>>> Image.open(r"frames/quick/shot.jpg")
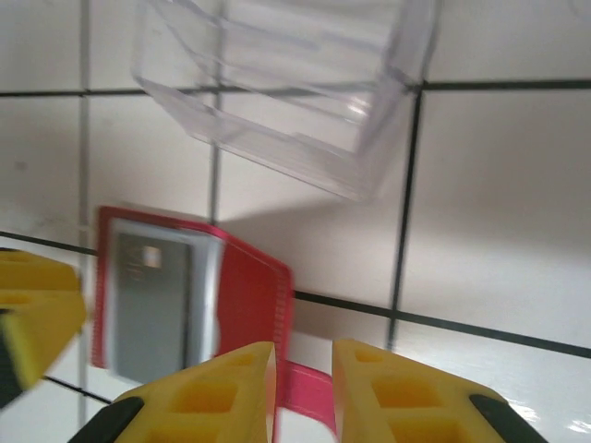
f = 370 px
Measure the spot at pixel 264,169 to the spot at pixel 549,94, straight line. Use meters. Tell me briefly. Straight line: 0.123m.
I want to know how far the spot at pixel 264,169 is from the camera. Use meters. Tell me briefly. About 0.183m from the camera.
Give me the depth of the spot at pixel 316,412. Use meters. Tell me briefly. Roughly 0.178m.
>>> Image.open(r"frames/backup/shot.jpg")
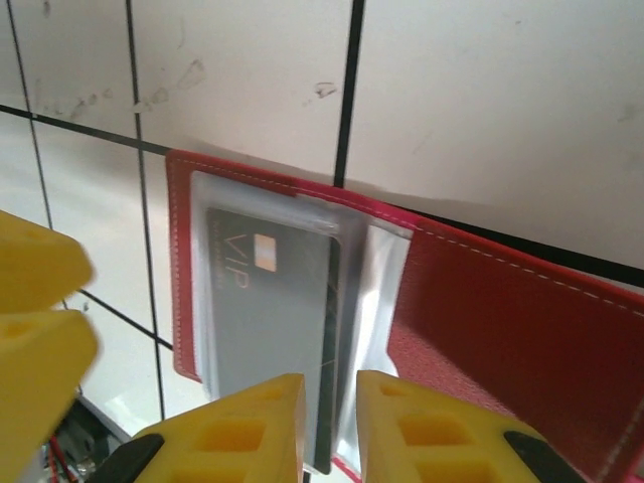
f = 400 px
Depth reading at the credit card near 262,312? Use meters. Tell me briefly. 0.134m or so.
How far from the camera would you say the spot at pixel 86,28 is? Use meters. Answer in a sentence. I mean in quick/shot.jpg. The camera is 0.221m from the spot at pixel 86,28.
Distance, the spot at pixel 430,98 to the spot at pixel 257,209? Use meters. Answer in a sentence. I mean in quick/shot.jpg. My estimate is 0.095m.
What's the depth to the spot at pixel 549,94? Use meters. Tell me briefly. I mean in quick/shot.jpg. 0.136m.
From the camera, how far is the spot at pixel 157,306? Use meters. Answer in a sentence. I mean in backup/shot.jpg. That's 0.198m.
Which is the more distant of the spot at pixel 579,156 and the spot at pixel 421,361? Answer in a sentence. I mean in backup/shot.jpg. The spot at pixel 421,361 is the more distant one.
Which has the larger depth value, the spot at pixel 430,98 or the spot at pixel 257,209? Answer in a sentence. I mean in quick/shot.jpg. The spot at pixel 257,209, it's more distant.
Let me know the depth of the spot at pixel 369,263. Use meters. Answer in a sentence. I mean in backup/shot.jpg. The depth is 0.115m.
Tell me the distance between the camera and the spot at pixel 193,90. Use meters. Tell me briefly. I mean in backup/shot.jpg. Close to 0.143m.
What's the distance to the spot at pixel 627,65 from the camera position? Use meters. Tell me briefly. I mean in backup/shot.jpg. Maybe 0.076m.
